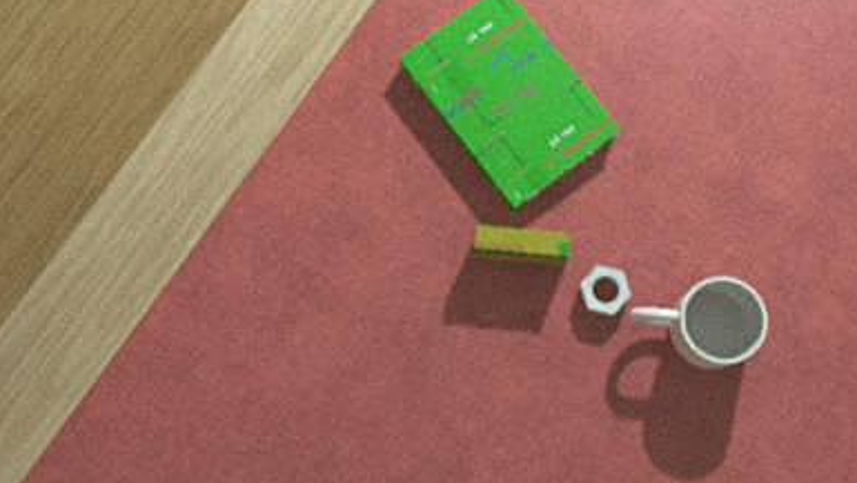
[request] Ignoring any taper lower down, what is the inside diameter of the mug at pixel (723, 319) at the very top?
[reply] ~6.6cm
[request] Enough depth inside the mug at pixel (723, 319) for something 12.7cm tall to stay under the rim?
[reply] no
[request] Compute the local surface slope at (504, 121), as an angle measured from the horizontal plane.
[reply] ~0°
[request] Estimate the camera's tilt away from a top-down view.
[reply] ~11°
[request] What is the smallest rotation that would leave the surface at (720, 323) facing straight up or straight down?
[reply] ~0°
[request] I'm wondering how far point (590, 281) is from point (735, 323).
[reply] ~13.3cm
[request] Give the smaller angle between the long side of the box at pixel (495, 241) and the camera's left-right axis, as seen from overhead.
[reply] ~6°
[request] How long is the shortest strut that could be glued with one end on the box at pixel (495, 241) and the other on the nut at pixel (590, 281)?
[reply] ~2.1cm
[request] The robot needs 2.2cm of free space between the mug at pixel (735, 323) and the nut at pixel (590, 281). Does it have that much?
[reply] no
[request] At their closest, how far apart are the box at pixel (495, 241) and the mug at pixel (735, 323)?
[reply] ~6.9cm
